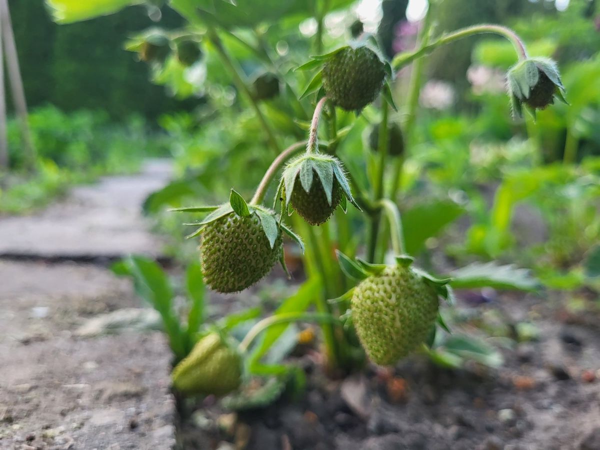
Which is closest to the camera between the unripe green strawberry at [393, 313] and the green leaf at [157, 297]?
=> the unripe green strawberry
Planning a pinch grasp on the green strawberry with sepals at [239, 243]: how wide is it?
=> 0.02 m
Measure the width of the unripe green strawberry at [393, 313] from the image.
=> 0.02 m
